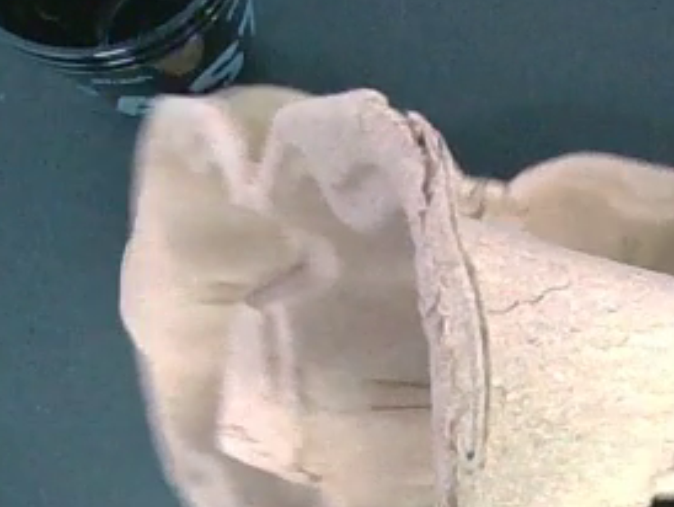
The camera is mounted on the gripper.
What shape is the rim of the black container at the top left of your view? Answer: Round, like a ring
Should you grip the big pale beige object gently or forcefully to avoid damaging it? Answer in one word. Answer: Gently
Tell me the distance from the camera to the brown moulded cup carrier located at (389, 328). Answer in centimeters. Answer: 14.1 centimeters
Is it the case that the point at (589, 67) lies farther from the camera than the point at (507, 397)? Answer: Yes
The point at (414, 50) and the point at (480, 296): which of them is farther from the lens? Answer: The point at (414, 50)
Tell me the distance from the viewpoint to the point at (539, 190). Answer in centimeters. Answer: 33.0 centimeters
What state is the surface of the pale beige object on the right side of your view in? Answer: It has visible cracks in it.
